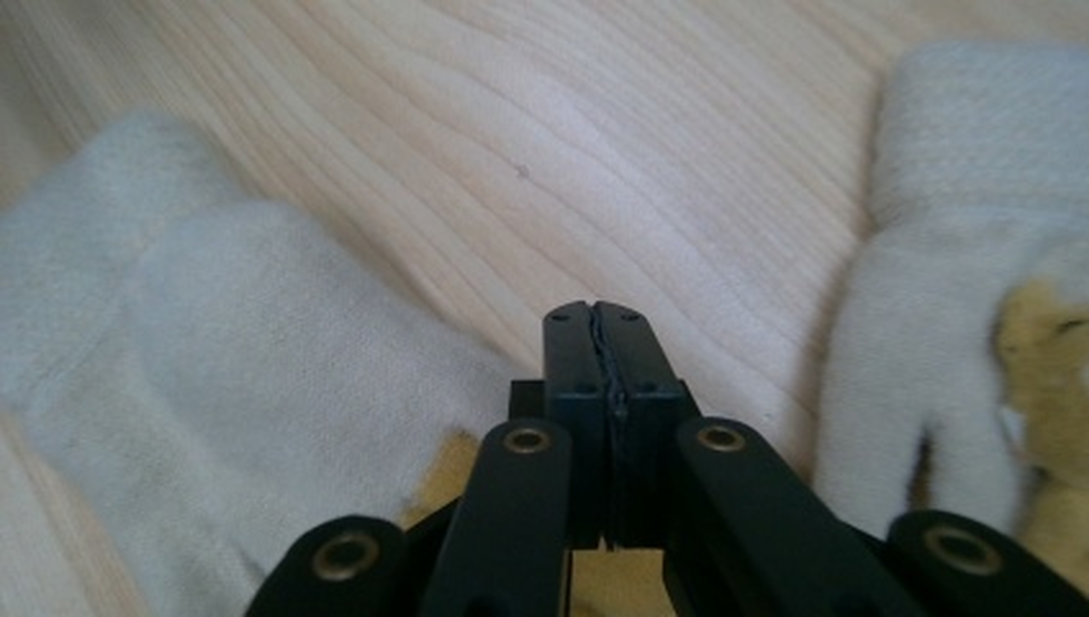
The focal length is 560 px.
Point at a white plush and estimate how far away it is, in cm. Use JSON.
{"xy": [240, 392], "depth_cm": 11.6}
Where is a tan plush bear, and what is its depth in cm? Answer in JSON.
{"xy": [1046, 325], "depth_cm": 11.9}
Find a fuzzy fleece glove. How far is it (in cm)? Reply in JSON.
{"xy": [982, 173], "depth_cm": 13.0}
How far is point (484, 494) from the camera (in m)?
0.060
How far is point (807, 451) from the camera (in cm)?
13.6
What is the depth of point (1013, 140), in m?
0.131
